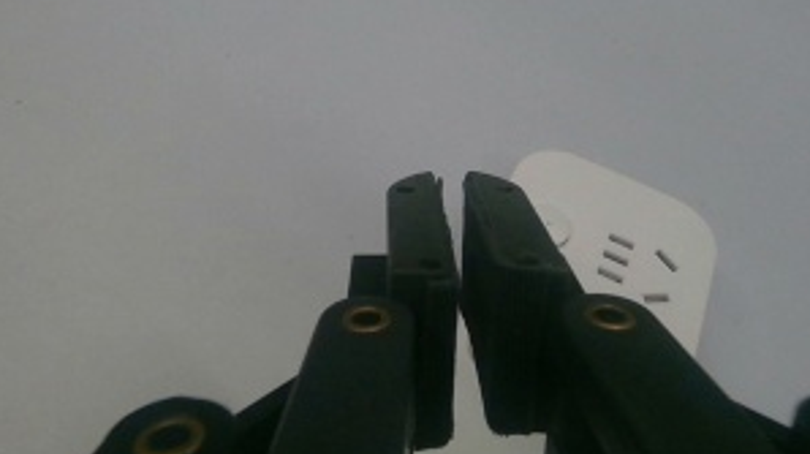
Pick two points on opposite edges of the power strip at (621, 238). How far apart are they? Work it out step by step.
Real size: about 6.5 cm
Edge pixels: (515, 175), (707, 289)
Size in the image = sqrt((707 - 515)^2 + (289 - 175)^2) = 223 px
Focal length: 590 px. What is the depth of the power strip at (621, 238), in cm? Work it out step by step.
Distance from the camera = focal length * real size / size in the image = 590 * 6.5 / 223 = 17.2 cm
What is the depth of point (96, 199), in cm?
21.0
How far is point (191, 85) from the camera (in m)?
0.242
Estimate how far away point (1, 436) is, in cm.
16.7
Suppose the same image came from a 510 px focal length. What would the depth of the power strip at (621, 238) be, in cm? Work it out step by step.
Distance from the camera = focal length * real size / size in the image = 510 * 6.5 / 223 = 14.9 cm
